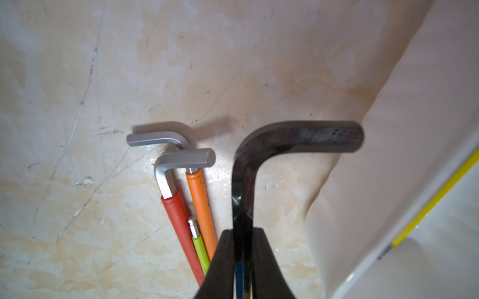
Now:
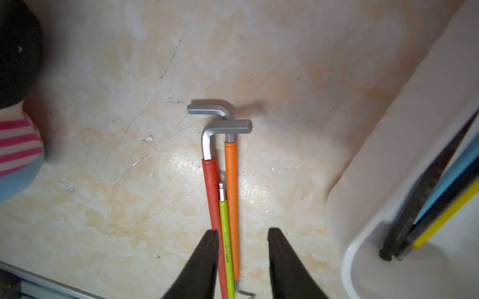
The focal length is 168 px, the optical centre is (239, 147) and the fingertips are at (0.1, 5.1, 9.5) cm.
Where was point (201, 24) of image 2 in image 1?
[122, 24]
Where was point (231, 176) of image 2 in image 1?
[201, 209]
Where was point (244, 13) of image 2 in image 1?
[181, 2]
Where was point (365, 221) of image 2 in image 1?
[353, 263]
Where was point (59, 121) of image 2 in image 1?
out of view
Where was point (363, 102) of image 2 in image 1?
[345, 103]
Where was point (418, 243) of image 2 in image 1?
[397, 242]
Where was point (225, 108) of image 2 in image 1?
[178, 134]
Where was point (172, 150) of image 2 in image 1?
[121, 189]
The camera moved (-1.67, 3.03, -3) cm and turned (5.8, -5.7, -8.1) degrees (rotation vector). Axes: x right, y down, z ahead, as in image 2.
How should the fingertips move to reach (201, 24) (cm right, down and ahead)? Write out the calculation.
Match in image 1: (122, 24)
Lens distortion: small
Corrected for the turn = (122, 24) rotated by (-5.8, 5.7, 8.1) degrees = (167, 42)
Shift in x = 167 - 201 = -34 px
Pixels from centre = 167 - 239 = -72 px
Depth = (focal length · move right - pixels from centre · move ahead) / shift = (168 · (-1.67) - (-72) · (-3)) / (-34) = (-280.56 - 216) / (-34) = -496.56 / (-34) = 14.6 cm
Right of the camera ≈ -3.3 cm
Down from the camera ≈ -10.0 cm
Offset = (right, down, depth) - fingertips = (-3.3, -10.0, 14.6) - (0.1, 5.1, 9.5) = (-3.4, -15.1, 5.1) cm
Would the fingertips close on that exact spot? no
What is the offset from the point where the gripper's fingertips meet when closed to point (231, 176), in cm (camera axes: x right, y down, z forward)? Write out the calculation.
Match in image 1: (201, 209)
Lens distortion: small
Corrected for the turn = (201, 209) rotated by (-5.8, 5.7, 8.1) degrees = (207, 223)
Shift in y = 223 - 176 = 47 px
Pixels from centre = 223 - 147 = 76 px
Depth = (focal length · move down - pixels from centre · move ahead) / shift = (168 · 3.03 - 76 · (-3)) / 47 = (509.04 - (-228)) / 47 = 737.04 / 47 = 15.7 cm
Right of the camera ≈ -0.8 cm
Down from the camera ≈ 2.5 cm
Offset = (right, down, depth) - fingertips = (-0.8, 2.5, 15.7) - (0.1, 5.1, 9.5) = (-0.9, -2.6, 6.2) cm
Would the fingertips close on that exact spot? no
